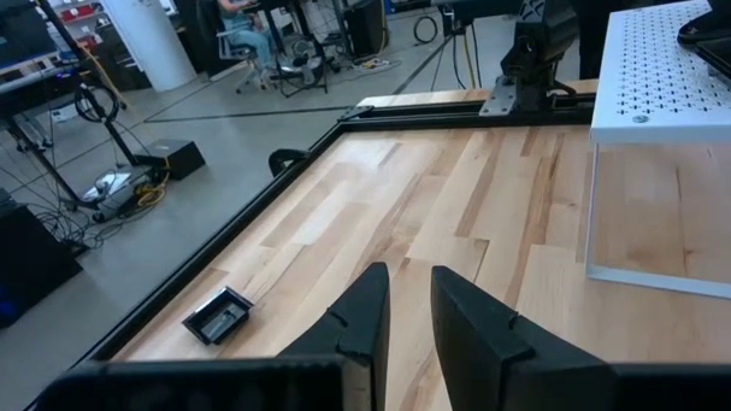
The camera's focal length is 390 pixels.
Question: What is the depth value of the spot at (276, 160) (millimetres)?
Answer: 717 millimetres

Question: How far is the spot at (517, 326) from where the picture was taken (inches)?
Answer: 2.7 inches

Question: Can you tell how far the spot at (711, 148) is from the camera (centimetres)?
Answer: 45.4 centimetres

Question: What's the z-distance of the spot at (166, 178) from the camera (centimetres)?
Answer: 317.3 centimetres

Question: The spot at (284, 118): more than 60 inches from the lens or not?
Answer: Yes

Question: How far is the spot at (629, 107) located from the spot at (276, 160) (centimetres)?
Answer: 56.2 centimetres

